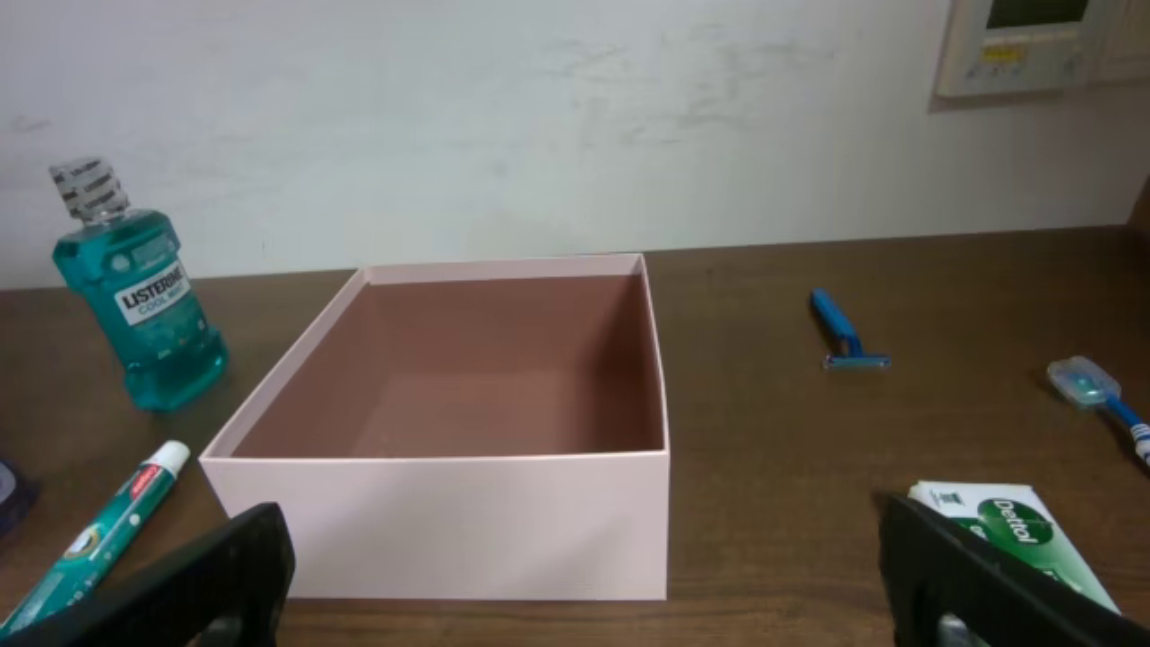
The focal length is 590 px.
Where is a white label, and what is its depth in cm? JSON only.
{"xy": [153, 295], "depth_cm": 40.1}
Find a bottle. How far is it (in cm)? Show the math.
Pixel: (117, 261)
Edge pixels: (67, 162), (198, 393)
Size in pixels = sqrt((198 - 67)**2 + (393 - 162)**2) = 266 px
Physical size ~ 17.7 cm
Depth = focal length * physical size / size in pixels = 590 * 17.7 / 266 = 39.3 cm
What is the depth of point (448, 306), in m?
0.410
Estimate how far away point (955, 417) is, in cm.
36.3
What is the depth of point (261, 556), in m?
0.087
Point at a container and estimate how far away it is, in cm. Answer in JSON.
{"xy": [450, 437], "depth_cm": 38.1}
